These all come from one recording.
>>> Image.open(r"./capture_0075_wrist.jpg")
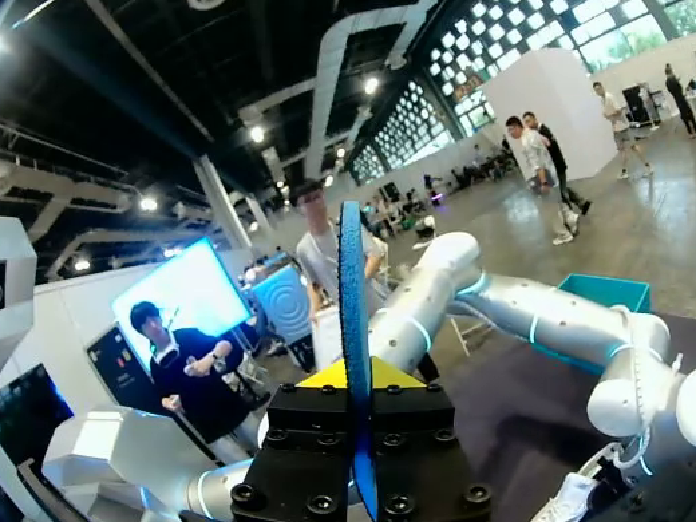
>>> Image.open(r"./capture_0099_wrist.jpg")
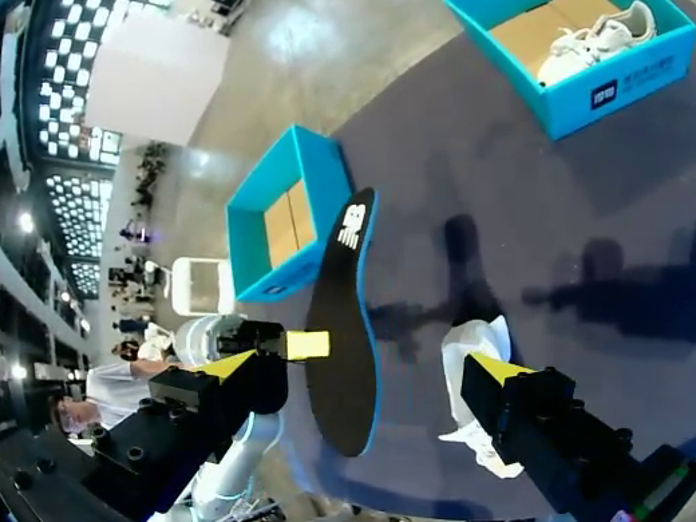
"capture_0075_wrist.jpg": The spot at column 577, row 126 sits 11.7 feet from the camera.
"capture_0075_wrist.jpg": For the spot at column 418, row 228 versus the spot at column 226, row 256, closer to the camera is the spot at column 418, row 228.
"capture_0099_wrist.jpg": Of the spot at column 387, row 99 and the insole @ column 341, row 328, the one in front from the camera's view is the insole @ column 341, row 328.
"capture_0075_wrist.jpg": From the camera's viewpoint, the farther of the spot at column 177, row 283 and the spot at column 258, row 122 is the spot at column 258, row 122.
